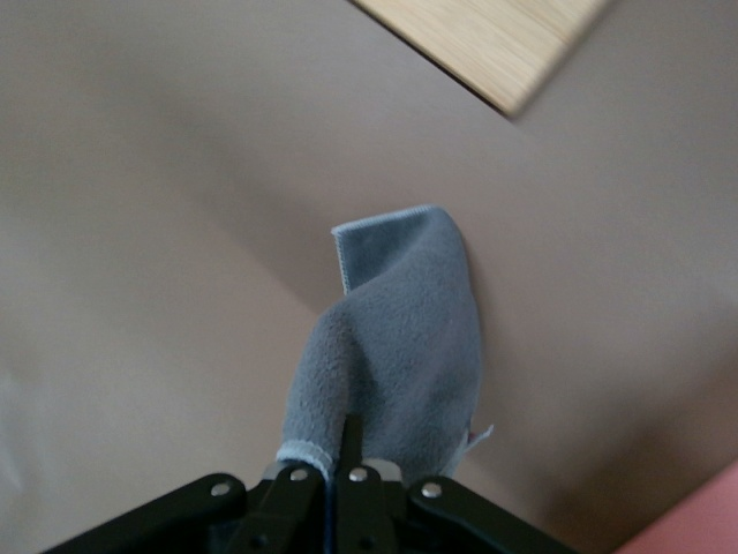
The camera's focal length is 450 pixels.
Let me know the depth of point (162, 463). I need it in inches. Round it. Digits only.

18

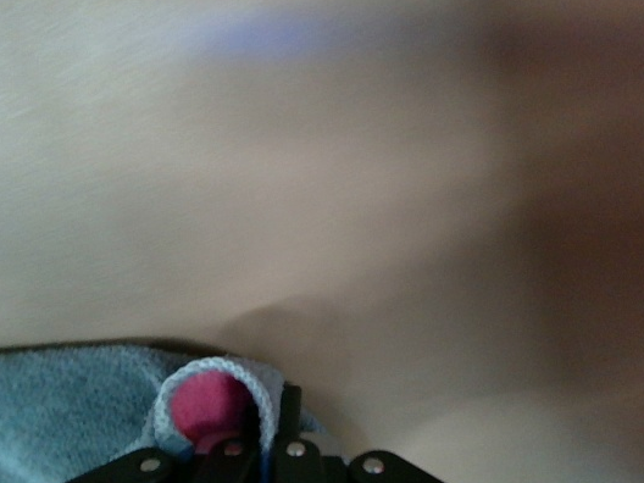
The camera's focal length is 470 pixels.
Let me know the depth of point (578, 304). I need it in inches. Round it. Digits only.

6

